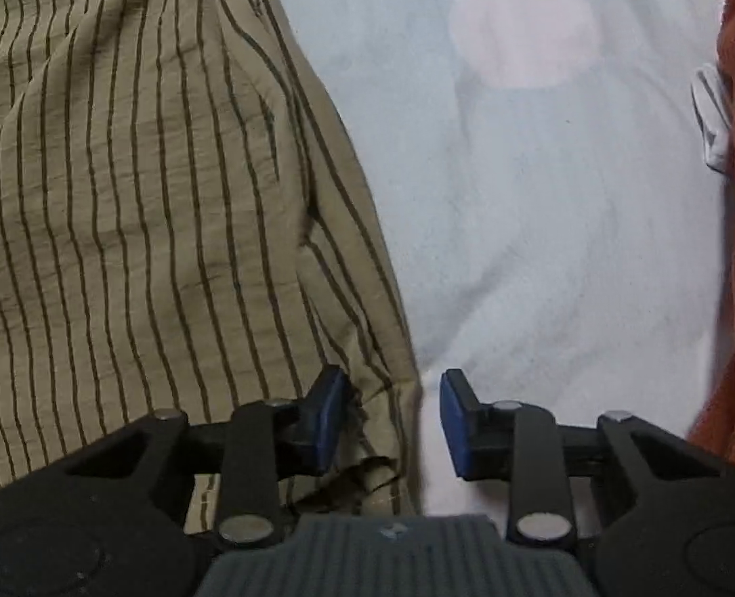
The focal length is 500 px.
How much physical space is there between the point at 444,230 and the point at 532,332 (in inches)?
1.82

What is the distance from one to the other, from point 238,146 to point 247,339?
0.07 m

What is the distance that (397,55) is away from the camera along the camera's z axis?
19.5 cm

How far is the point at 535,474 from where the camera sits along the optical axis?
71 millimetres

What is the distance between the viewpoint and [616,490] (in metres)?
0.07

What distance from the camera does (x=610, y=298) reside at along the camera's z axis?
0.16m

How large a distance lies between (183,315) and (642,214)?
0.17 m

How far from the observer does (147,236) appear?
6.65 inches

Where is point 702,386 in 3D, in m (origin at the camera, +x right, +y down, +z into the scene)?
(0.114, 0.033, 0.146)

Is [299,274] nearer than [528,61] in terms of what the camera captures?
Yes

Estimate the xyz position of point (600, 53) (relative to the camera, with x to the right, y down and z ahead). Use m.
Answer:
(0.099, -0.104, 0.183)

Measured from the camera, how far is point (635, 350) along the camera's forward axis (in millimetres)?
154

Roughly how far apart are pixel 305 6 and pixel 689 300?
20.7cm

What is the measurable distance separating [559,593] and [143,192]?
0.18m

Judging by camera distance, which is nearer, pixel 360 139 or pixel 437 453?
pixel 437 453

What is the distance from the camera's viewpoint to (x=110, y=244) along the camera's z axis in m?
0.17

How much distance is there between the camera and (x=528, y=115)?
0.18m

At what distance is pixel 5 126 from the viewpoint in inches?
6.66

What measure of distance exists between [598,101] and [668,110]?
3.2 cm

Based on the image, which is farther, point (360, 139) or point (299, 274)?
point (360, 139)

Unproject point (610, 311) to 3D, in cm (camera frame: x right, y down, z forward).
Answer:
(8.1, 0.5, 15.8)
